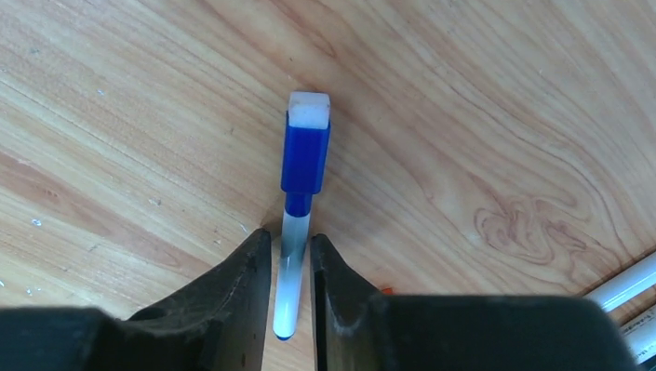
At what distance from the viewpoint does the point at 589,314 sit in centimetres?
3.5

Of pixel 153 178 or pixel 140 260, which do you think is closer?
pixel 153 178

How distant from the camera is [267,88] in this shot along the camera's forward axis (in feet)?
0.384

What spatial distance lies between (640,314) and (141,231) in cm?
22.0

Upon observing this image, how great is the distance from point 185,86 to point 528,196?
4.84 inches

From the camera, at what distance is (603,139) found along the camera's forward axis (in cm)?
13.7

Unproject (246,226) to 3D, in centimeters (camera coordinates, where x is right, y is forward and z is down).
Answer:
(-3.0, 14.6, 1.5)

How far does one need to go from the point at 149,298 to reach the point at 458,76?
14.6 cm

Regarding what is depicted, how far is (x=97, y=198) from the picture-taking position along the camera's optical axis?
13.4 centimetres

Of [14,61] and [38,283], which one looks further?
[38,283]

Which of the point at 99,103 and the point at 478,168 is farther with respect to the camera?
the point at 478,168

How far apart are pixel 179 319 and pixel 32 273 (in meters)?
0.126

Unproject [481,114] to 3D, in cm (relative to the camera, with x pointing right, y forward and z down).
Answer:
(4.8, 12.8, -2.2)

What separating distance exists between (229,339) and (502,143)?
4.21 inches

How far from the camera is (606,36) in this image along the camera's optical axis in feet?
0.385

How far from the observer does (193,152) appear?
0.417ft

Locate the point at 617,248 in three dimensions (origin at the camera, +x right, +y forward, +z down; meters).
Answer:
(0.117, 0.167, 0.026)

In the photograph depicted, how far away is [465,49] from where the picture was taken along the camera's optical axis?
0.116 m

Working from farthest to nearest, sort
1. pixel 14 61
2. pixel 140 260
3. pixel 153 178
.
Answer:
pixel 140 260
pixel 153 178
pixel 14 61

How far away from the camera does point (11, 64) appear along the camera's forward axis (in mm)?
106

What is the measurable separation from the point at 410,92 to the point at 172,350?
0.327 ft

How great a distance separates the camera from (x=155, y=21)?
0.104m

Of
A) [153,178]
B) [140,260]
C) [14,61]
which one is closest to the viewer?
[14,61]
